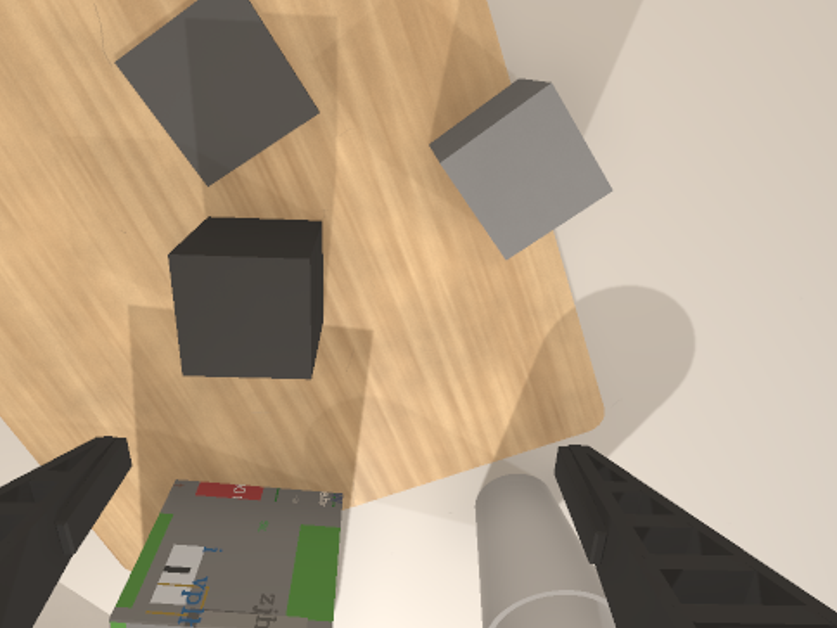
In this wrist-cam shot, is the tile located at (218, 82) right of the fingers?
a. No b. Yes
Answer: a.
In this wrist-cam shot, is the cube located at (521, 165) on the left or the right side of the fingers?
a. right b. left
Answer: a.
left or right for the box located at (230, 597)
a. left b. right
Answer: a.
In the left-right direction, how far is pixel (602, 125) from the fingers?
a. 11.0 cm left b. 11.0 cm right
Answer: b.
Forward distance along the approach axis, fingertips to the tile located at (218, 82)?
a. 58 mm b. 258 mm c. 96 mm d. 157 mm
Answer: d.
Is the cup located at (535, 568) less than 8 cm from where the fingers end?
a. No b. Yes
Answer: a.
